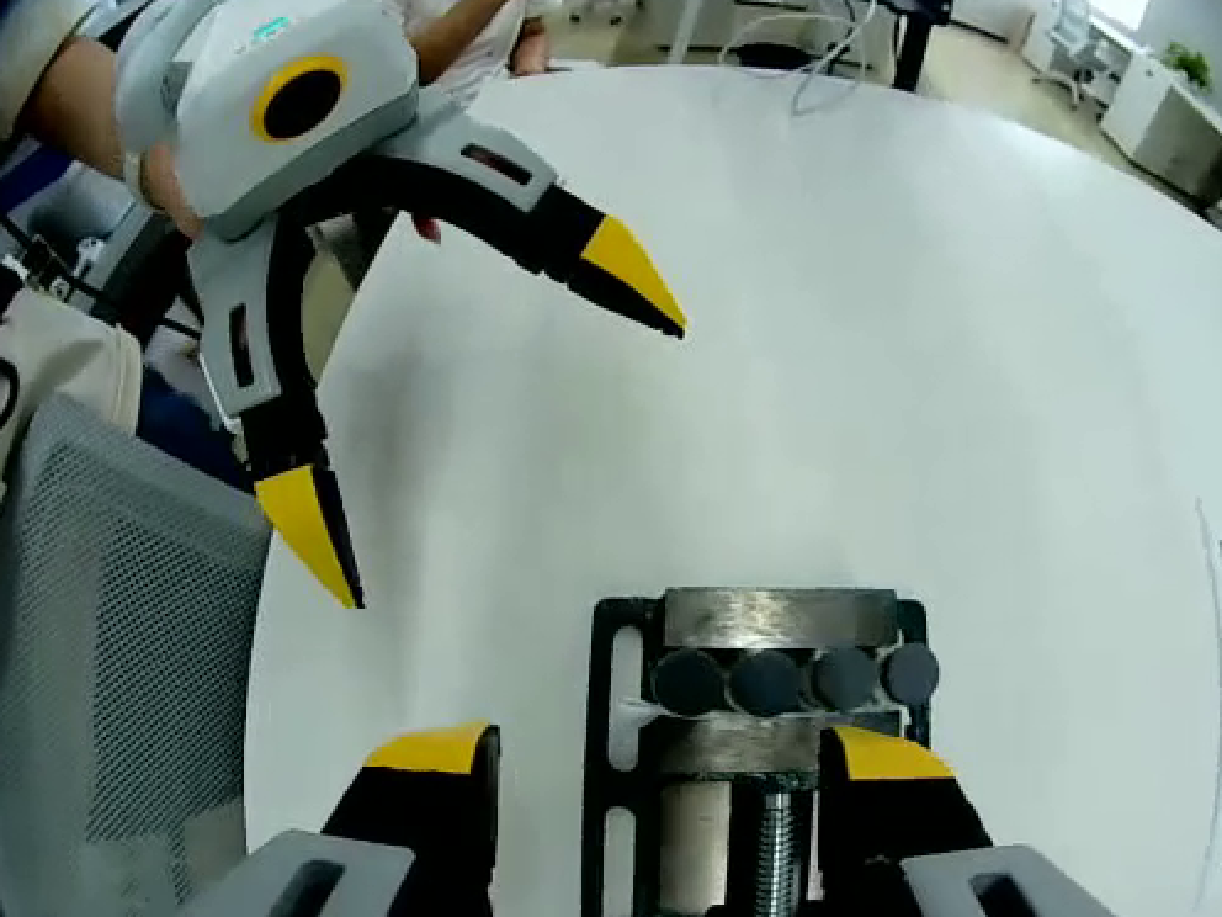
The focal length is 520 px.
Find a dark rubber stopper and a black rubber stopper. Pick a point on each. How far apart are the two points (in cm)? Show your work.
Dark rubber stopper: at (910, 674), depth ≈ 13.2 cm
Black rubber stopper: at (686, 679), depth ≈ 14.2 cm
Gap in the image plane ≈ 6.6 cm
Depth gap = 14.2 - 13.2 = 1.0 cm
Straight-line distance = √(gap in the image plane² + depth gap²) = √(6.6² + 1.0²) = 6.7 cm
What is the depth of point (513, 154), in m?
0.151
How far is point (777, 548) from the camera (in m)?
0.215
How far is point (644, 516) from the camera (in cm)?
22.4
